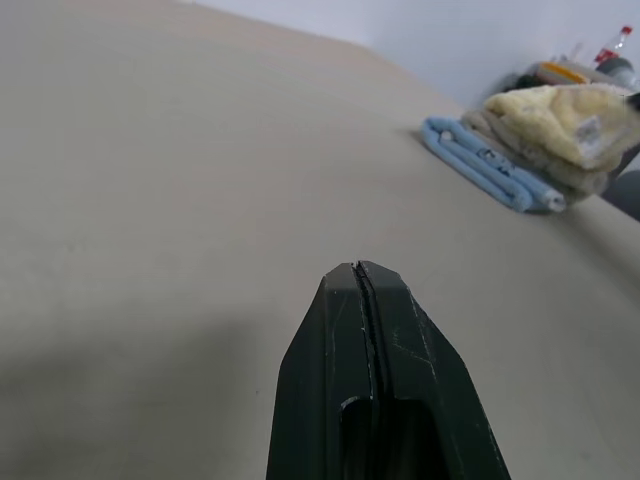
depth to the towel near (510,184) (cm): 39.7
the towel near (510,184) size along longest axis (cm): 16.6
